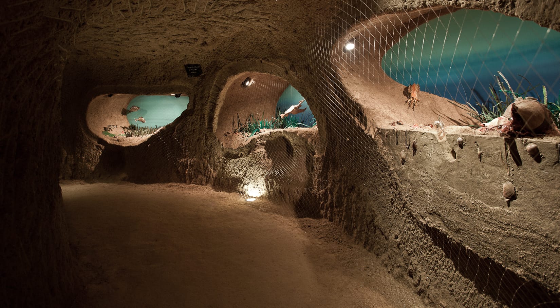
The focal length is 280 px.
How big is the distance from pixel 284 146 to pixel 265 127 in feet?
3.24

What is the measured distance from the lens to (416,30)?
2.61 meters

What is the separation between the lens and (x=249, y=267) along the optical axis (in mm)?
2658

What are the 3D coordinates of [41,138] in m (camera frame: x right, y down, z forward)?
(-1.44, -0.09, 1.71)

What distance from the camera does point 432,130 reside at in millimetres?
2076

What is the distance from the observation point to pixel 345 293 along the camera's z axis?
2.49 m

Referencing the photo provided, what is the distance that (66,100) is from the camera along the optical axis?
5898 mm

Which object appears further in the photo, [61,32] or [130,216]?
[130,216]

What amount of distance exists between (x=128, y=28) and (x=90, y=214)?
2642mm

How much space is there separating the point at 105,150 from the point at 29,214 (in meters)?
5.00

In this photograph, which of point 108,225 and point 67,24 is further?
point 108,225

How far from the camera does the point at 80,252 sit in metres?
2.33

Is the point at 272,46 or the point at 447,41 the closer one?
the point at 447,41

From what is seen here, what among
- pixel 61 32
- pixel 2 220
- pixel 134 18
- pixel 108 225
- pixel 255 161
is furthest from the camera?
pixel 255 161

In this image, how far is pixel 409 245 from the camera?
2344 mm

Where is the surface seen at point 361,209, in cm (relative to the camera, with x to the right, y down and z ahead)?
(88, 60, 305)

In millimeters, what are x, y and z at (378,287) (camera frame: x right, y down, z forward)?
(896, 1207, 2568)

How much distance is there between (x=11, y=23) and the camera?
1352 mm

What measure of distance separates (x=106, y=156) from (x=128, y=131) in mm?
1191

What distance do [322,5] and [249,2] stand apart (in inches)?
33.6

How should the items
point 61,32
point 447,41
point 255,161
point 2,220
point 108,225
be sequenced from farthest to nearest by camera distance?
point 255,161
point 108,225
point 447,41
point 61,32
point 2,220

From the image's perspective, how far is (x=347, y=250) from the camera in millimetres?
3121

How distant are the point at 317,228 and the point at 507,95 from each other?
7.85 feet
